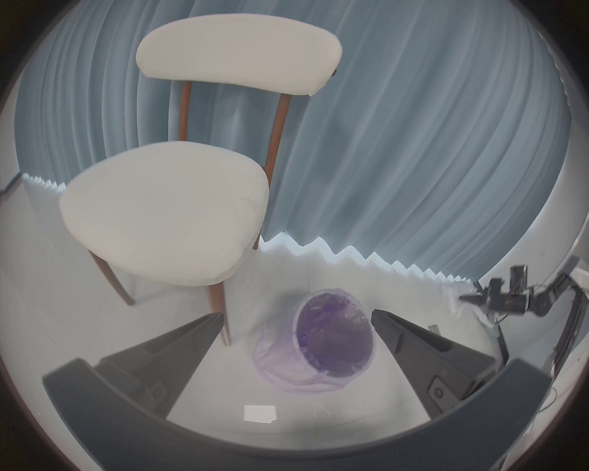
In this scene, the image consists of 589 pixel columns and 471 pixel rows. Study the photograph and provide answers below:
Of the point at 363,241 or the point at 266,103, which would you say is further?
the point at 363,241

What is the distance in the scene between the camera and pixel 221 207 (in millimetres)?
216

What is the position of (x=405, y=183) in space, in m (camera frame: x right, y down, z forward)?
(0.520, -0.245, 0.631)

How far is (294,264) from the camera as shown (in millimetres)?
795

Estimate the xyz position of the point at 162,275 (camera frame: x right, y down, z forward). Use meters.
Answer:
(-0.137, 0.041, 0.133)

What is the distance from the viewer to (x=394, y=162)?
0.503 meters

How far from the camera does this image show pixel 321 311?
1.510 ft

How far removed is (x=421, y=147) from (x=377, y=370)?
93.9cm

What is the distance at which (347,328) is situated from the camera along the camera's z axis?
0.413 meters

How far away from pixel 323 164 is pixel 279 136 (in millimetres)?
221

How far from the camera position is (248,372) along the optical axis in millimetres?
403

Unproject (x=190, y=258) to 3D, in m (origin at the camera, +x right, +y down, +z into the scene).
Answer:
(-0.113, 0.026, 0.154)

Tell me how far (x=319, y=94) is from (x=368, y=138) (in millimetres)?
242

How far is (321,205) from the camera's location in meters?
0.649

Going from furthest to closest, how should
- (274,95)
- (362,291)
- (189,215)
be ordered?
1. (362,291)
2. (274,95)
3. (189,215)

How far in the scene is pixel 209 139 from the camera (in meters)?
0.486

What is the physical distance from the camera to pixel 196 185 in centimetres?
23.4

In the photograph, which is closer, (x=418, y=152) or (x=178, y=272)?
(x=178, y=272)

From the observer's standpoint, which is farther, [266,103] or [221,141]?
[221,141]

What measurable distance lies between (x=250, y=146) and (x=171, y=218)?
0.439m

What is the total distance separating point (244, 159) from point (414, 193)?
28.47 inches

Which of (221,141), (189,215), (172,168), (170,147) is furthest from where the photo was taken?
(221,141)

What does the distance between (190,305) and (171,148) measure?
1.737 feet
